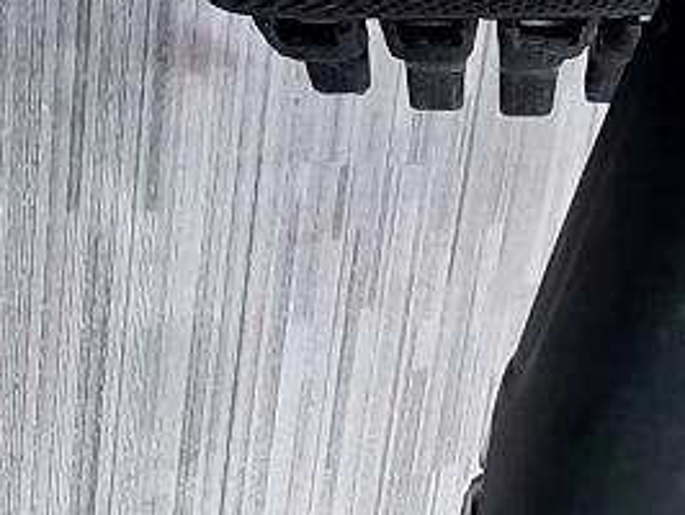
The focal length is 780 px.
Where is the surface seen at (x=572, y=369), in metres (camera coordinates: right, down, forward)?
(0.019, 0.010, 0.065)

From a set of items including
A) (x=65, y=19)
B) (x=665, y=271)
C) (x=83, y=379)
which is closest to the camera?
(x=665, y=271)

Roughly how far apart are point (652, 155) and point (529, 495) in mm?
33

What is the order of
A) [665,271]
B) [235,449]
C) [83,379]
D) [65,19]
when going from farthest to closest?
[235,449] > [83,379] > [65,19] > [665,271]

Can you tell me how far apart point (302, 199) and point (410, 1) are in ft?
2.546

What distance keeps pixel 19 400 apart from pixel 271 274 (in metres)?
0.254

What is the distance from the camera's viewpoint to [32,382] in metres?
0.770

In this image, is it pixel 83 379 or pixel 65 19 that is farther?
pixel 83 379

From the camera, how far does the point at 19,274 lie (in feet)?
2.382

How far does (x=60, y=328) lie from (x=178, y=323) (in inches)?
4.39

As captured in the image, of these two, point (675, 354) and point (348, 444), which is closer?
point (675, 354)

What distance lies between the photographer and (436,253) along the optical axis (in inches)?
41.08

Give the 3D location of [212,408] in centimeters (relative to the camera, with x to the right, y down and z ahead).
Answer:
(-13.1, 15.6, 89.4)

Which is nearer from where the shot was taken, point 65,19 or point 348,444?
point 65,19

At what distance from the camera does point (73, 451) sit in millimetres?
816

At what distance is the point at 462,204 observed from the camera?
3.433ft

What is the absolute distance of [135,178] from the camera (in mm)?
753

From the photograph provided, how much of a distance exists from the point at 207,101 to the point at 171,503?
16.78 inches

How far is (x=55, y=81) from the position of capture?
68.0 cm

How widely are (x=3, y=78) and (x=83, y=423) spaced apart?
331 millimetres

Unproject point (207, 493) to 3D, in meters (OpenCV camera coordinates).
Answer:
(-0.139, 0.251, 0.929)

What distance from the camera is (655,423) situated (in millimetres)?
61

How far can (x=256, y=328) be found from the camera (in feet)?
2.937
